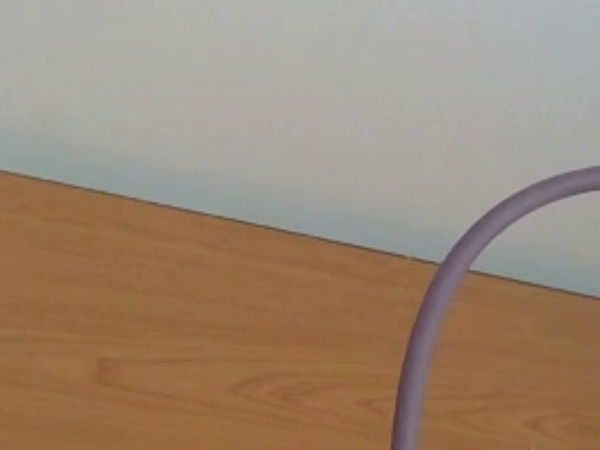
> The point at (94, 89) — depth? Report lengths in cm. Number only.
66.0
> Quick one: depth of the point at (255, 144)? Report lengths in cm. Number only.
72.4
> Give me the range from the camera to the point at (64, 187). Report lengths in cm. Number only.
66.4
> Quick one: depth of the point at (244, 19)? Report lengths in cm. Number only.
66.1
